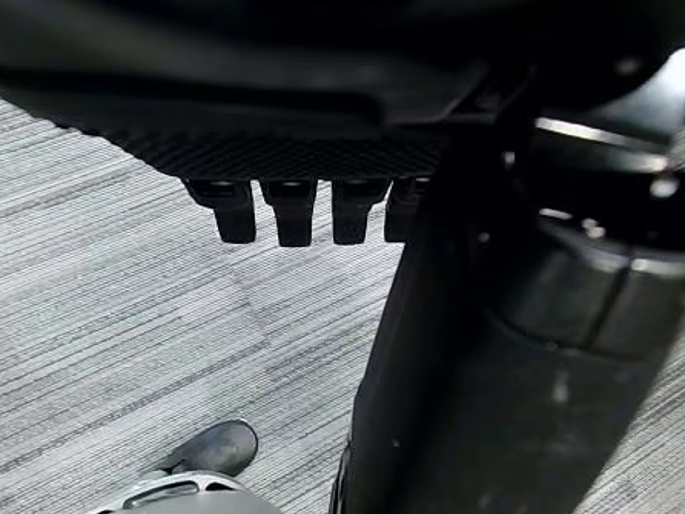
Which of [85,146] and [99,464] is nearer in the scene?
[99,464]

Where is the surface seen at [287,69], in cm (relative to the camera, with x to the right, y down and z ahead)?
(-0.6, -2.1, 5.6)

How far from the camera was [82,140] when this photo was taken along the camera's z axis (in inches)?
25.26

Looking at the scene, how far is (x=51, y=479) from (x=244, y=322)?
291mm

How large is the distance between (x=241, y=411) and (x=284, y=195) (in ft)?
1.716

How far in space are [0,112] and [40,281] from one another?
23.9 centimetres

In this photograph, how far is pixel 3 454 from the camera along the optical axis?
20.18 inches

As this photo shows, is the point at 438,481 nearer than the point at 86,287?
Yes

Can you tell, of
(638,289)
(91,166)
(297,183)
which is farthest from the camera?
(91,166)

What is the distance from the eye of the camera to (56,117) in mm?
63

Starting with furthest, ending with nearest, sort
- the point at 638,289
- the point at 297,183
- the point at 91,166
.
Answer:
the point at 91,166, the point at 297,183, the point at 638,289

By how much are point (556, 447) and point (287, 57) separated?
0.053 meters

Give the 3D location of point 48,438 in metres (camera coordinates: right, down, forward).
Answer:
(-0.351, 0.216, 0.528)

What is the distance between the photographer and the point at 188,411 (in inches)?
22.48

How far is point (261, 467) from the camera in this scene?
573 millimetres

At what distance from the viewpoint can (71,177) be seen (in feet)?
2.048

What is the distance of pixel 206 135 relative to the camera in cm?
7.3

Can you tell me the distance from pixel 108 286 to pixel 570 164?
2.083ft

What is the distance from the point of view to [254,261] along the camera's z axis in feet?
2.117

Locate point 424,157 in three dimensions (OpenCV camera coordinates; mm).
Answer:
(12, -15, 74)

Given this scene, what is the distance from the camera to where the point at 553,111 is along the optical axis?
0.055 meters

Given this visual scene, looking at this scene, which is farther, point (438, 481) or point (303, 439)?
point (303, 439)

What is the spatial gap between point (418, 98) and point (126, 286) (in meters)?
0.616
